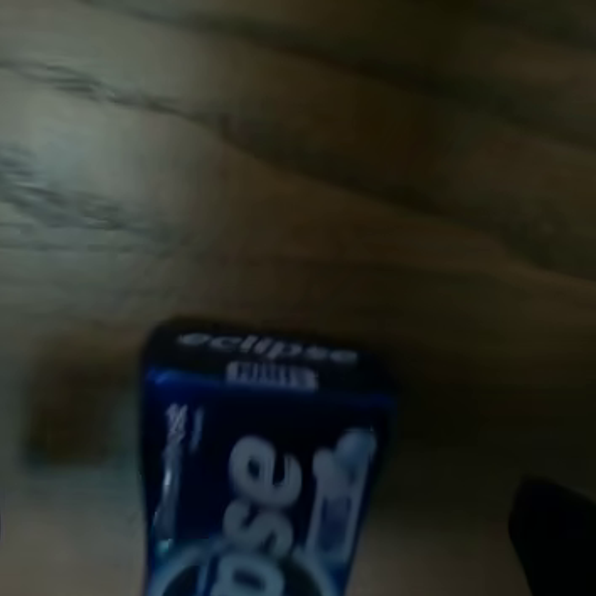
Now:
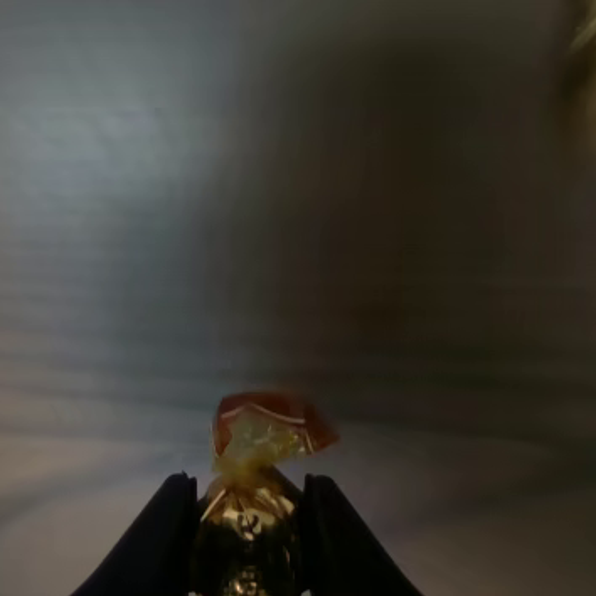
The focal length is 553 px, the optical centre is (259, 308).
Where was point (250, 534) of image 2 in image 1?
moved
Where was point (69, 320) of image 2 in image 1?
out of view
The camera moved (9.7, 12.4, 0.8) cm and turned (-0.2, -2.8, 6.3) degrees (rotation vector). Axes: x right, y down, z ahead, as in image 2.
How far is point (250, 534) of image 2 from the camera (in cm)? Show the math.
Match in image 1: it moved, so can't triangulate
Estimated depth ≈ 8.0 cm
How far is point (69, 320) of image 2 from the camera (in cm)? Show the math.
Match in image 1: out of view, so can't triangulate
Estimated depth ≈ 12.9 cm
